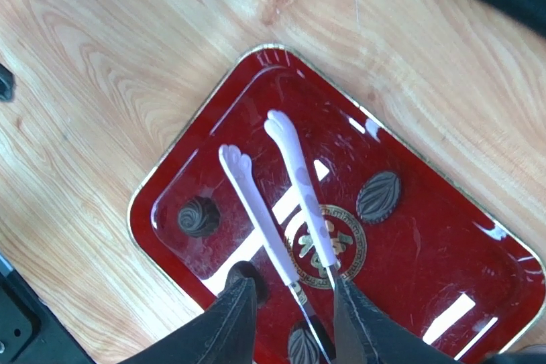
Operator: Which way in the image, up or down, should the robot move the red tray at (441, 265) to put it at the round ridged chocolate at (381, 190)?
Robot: up
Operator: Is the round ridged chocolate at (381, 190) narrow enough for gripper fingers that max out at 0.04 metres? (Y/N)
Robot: Y
